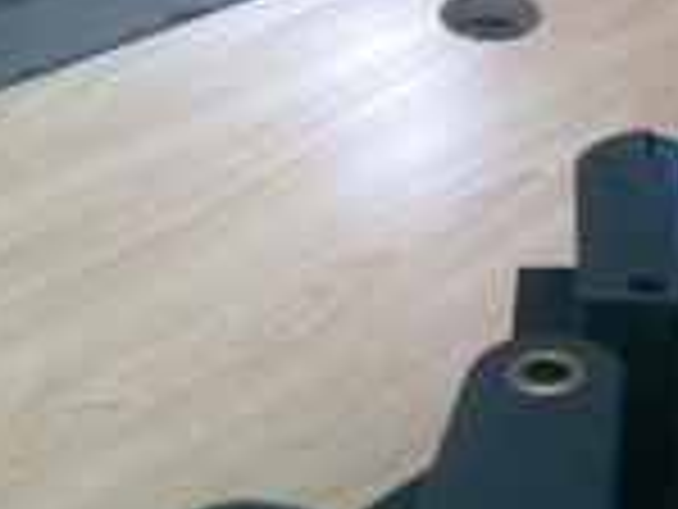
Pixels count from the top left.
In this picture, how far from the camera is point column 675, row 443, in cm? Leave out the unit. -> 7.9
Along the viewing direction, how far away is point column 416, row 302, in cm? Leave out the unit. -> 34.5
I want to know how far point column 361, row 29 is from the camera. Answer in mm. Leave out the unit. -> 471
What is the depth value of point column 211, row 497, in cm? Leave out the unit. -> 30.3
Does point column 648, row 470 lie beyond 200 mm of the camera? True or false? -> False.
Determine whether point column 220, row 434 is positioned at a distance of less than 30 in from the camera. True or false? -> True.
